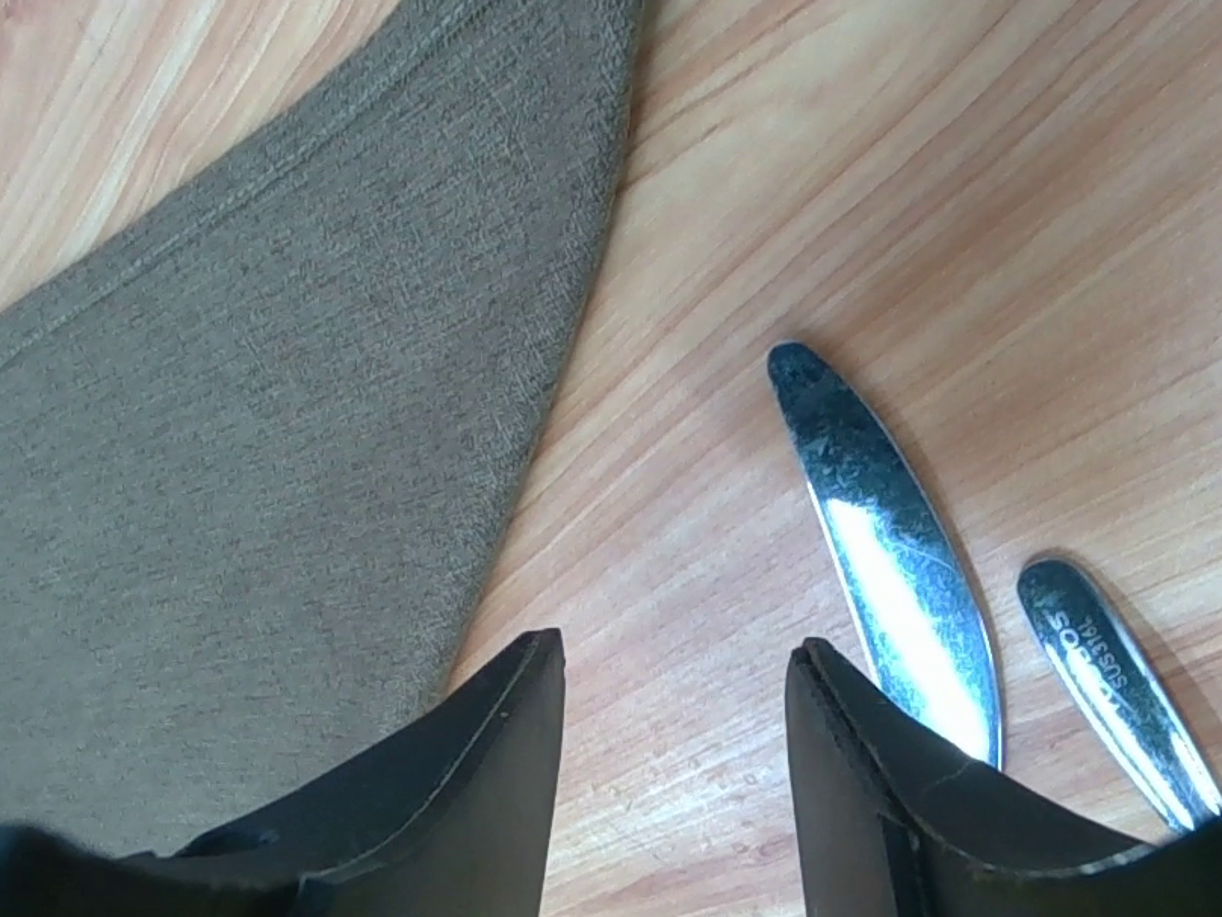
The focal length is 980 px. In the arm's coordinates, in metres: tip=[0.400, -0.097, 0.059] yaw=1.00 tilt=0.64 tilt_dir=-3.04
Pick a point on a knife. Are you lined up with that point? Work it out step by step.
Knife: pixel (905, 577)
Going straight down, the gripper lands at: (767, 551)
Error right in the picture ≈ 0.027 m
Error up in the picture ≈ 0.001 m
Picture right, in the arm's axes = (cos(yaw), sin(yaw)) = (cos(1.00), sin(1.00)) = (0.540, 0.841)
Picture up, in the arm's axes = (-sin(yaw), cos(yaw)) = (-0.841, 0.540)
Move = error right · picture right + error up · picture up = 0.027 · (0.540, 0.841) + 0.001 · (-0.841, 0.540) = (0.014, 0.023) m
Goal = tip + move = (0.400, -0.097) + (0.014, 0.023) = (0.414, -0.074) m
Distance to move = √(0.014² + 0.023²) = 0.027 m
Lined up (within 0.02 m)? 0.027 ≥ 0.02, so no
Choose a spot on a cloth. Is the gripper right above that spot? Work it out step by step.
Cloth: pixel (112, 542)
Going straight down, the gripper lands at: (767, 551)
Error right in the picture ≈ -0.196 m
Error up in the picture ≈ -0.030 m
Picture right, in the arm's axes = (cos(yaw), sin(yaw)) = (cos(1.00), sin(1.00)) = (0.540, 0.841)
Picture up, in the arm's axes = (-sin(yaw), cos(yaw)) = (-0.841, 0.540)
Move = error right · picture right + error up · picture up = -0.196 · (0.540, 0.841) + (-0.030) · (-0.841, 0.540) = (-0.081, -0.181) m
Goal = tip + move = (0.400, -0.097) + (-0.081, -0.181) = (0.319, -0.278) m
Distance to move = √((-0.081)² + (-0.181)²) = 0.198 m
Lined up (within 0.02 m)? 0.198 ≥ 0.02, so no
